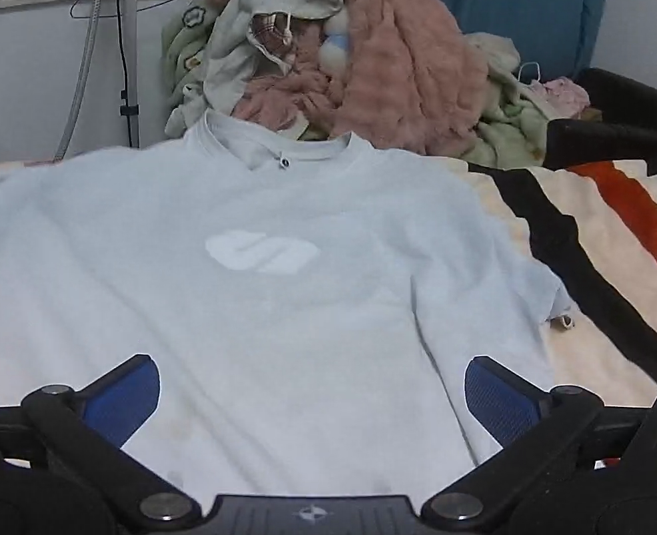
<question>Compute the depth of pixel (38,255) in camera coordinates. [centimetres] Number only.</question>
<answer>39.7</answer>
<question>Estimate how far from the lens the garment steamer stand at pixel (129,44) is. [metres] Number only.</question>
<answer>1.155</answer>
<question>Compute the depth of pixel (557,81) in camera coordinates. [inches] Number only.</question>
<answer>58.0</answer>
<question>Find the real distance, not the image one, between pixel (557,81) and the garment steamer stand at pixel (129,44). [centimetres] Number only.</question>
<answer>135.8</answer>
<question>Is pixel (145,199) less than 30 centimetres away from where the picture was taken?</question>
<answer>No.</answer>
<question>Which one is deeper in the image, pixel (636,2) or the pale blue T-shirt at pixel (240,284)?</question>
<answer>pixel (636,2)</answer>
